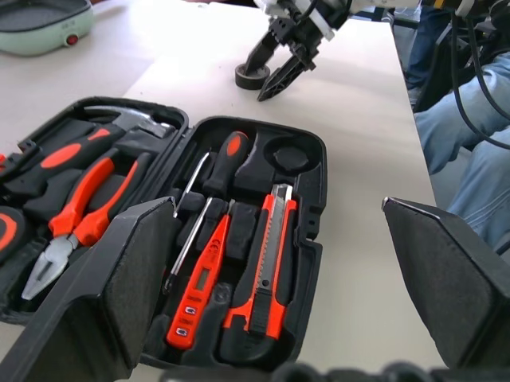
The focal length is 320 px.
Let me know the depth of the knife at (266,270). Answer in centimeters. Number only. 22.6
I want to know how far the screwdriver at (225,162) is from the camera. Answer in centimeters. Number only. 29.7
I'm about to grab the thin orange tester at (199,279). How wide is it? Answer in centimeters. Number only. 1.8
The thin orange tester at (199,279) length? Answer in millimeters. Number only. 105
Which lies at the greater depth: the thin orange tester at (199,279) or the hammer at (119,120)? hammer
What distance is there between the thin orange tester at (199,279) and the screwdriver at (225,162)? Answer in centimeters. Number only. 11.8
